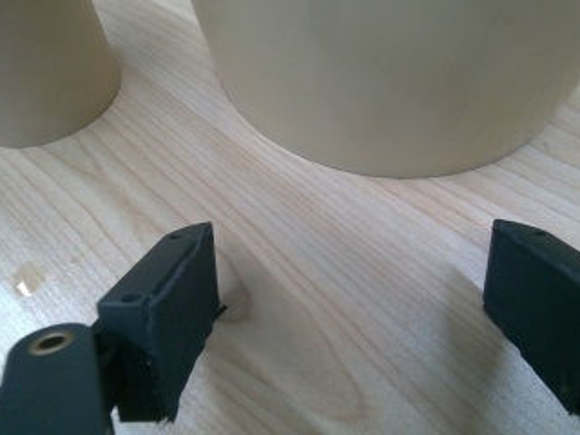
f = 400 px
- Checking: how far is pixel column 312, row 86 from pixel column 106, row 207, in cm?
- 7.3 cm.
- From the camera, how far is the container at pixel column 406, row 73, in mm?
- 86 mm.
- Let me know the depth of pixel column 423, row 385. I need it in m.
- 0.093 m.
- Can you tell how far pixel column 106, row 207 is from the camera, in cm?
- 12.3 cm.
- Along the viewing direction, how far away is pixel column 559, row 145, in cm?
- 12.5 cm.
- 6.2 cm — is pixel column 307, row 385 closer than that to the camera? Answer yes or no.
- No.
